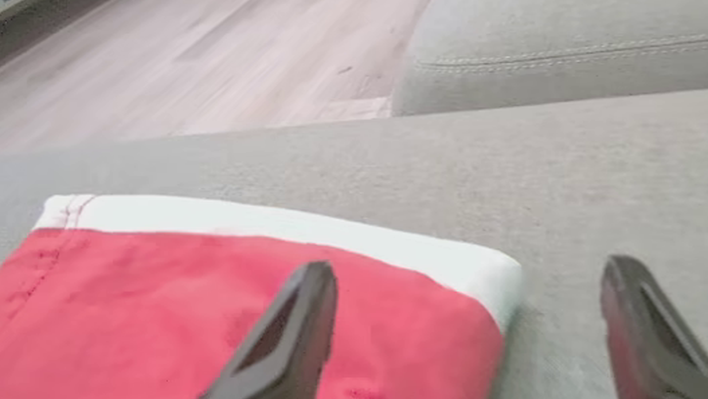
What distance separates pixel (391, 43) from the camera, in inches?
That's 59.3 in.
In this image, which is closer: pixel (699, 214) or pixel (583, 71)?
Pixel (699, 214) is nearer the lens.
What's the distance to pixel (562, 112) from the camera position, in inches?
12.5 in.
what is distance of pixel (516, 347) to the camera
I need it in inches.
I'd say 7.4 in.
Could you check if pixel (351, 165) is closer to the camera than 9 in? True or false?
false
